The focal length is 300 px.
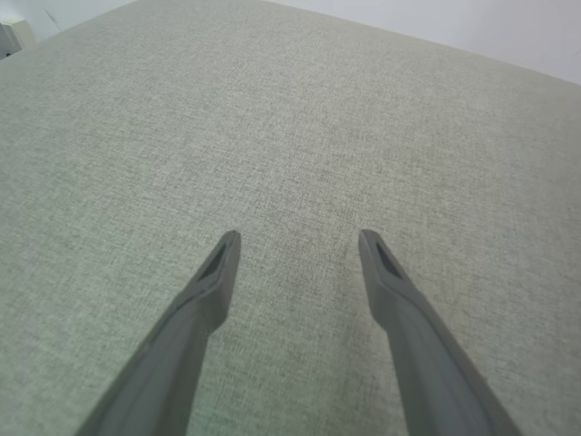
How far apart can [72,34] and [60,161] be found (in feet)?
0.547

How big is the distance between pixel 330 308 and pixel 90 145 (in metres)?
0.152

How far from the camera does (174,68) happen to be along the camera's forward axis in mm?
209

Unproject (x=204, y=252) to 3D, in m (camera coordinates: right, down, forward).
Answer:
(-0.037, 0.015, 0.126)

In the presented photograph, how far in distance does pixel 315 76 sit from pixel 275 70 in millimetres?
29

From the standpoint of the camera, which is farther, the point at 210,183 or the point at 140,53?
the point at 140,53

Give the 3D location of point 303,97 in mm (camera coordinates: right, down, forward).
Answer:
(9, -79, 194)

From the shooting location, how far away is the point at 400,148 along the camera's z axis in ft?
0.553

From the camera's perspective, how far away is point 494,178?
0.521ft

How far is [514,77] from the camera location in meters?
0.255

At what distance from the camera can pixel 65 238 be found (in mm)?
127

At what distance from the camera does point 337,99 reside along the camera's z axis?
0.641ft

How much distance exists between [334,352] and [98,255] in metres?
0.105

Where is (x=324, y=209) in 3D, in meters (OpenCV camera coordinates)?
(0.017, -0.004, 0.140)

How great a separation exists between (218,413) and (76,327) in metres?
0.063

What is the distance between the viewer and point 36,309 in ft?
0.362

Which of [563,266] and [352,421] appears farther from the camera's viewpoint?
[563,266]

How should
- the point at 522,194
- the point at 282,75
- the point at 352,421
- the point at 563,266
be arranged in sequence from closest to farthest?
the point at 352,421 < the point at 563,266 < the point at 522,194 < the point at 282,75

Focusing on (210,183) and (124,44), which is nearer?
(210,183)

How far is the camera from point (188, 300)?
0.076 m

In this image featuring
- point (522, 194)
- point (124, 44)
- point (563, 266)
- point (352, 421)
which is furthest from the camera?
point (124, 44)

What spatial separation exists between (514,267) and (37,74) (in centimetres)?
31.1

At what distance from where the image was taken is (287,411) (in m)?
0.096
